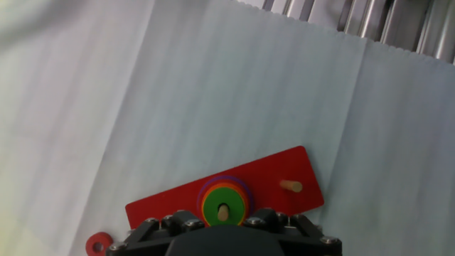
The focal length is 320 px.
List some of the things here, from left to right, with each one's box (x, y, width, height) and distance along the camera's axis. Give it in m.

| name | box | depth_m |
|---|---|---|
| red ring | [85, 232, 28, 24] | 0.303 |
| red wooden peg board | [126, 146, 198, 83] | 0.304 |
| red ring | [197, 178, 54, 40] | 0.288 |
| orange ring | [200, 182, 50, 43] | 0.278 |
| green ring | [203, 187, 42, 38] | 0.270 |

